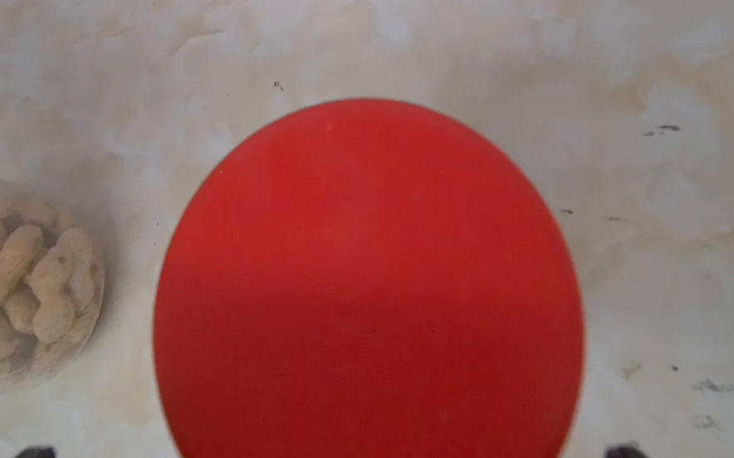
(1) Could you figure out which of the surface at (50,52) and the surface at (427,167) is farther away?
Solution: The surface at (50,52)
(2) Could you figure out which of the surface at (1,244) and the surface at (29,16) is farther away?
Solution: The surface at (29,16)
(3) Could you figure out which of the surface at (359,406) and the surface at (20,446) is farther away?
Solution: The surface at (20,446)
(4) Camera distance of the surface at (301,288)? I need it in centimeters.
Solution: 8.3 centimetres
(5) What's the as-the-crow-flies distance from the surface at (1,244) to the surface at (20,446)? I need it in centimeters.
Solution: 9.4 centimetres
